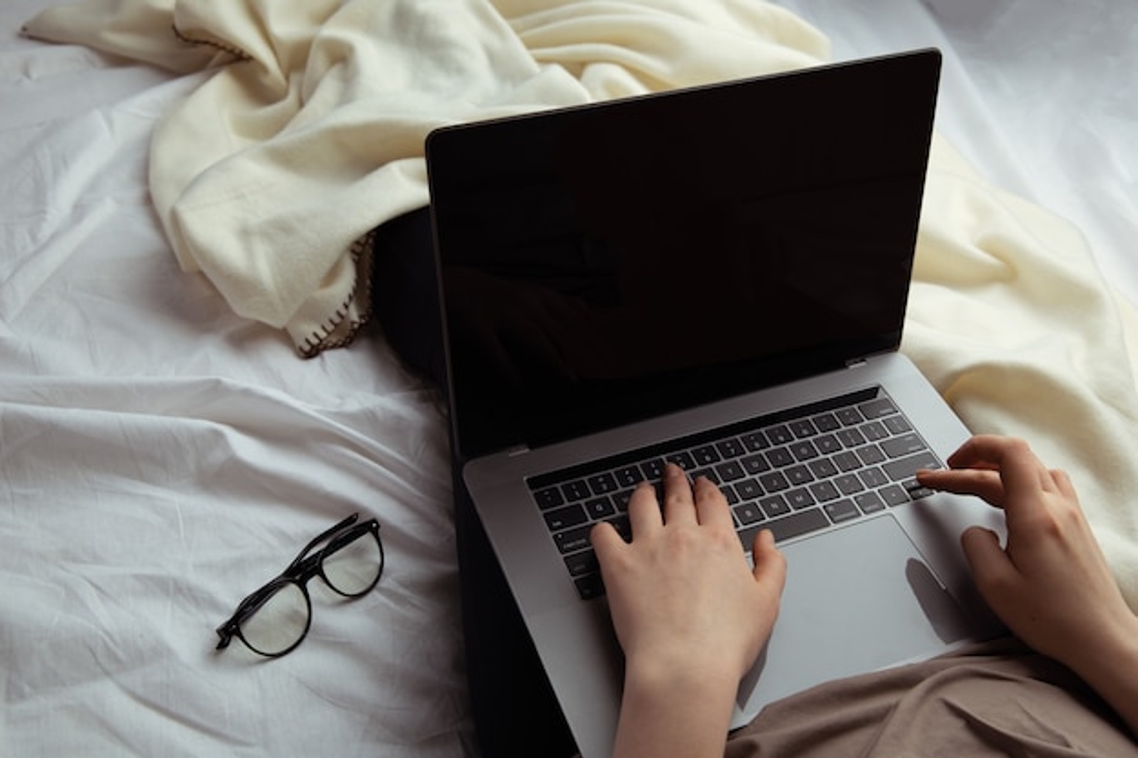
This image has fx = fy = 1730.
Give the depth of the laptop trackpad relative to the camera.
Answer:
107.5 cm
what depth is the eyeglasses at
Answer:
117.4 cm
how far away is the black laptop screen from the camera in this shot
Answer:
112.2 cm
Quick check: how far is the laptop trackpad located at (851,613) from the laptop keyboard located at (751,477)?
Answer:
12.1 cm
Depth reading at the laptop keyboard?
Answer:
114.8 cm
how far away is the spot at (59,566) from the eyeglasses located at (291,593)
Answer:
15.6 cm
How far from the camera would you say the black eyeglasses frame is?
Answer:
117.1 cm
